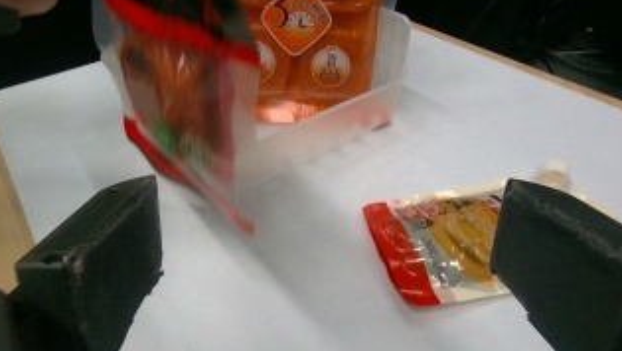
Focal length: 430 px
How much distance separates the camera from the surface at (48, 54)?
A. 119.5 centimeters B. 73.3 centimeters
A.

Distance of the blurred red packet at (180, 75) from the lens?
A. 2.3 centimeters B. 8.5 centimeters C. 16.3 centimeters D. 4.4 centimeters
C.

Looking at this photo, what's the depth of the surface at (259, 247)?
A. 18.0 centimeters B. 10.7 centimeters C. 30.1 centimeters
C.

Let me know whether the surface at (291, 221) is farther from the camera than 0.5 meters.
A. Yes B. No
B.

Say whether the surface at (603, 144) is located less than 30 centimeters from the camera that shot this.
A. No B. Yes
A.

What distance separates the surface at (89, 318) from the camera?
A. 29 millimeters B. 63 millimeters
B.

